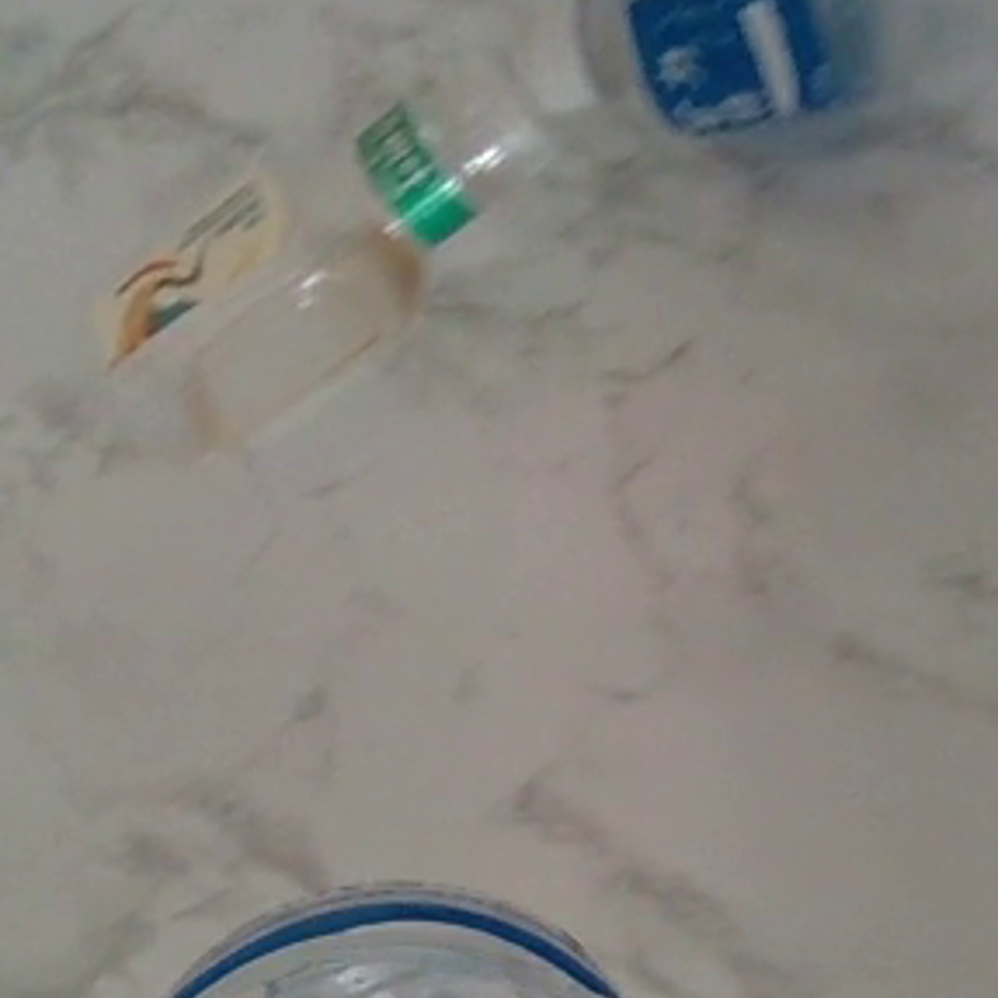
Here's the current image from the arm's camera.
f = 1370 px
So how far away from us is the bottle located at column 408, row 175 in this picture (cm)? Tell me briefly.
Around 39.2 cm.
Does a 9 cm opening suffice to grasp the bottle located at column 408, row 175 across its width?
yes
